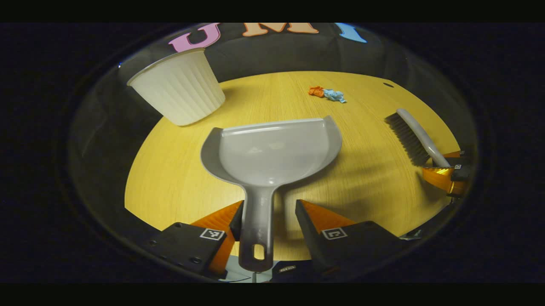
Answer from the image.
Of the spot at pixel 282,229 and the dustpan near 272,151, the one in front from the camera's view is the spot at pixel 282,229.
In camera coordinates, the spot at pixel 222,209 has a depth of 0.11 meters.
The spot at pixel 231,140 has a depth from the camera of 0.22 meters.
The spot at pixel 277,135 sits 0.21 meters from the camera.
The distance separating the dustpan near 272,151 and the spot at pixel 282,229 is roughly 0.12 meters.
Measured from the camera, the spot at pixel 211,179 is 0.19 meters away.
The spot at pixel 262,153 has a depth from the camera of 0.20 meters.
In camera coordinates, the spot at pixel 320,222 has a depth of 0.09 meters.
